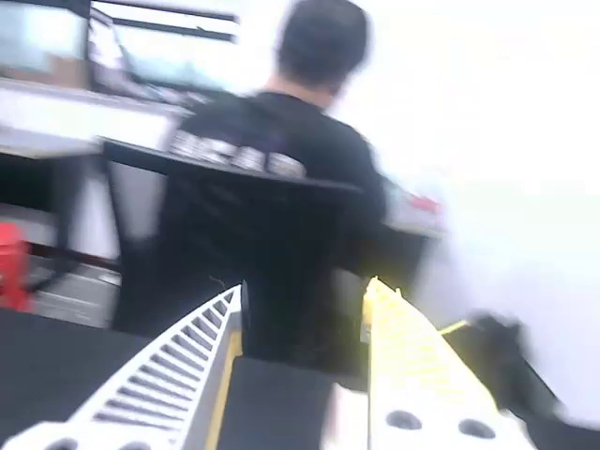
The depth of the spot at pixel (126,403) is 8 centimetres.
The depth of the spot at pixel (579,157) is 106 centimetres.
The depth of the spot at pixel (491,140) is 134 centimetres.
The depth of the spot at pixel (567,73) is 112 centimetres.
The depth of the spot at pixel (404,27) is 155 centimetres.
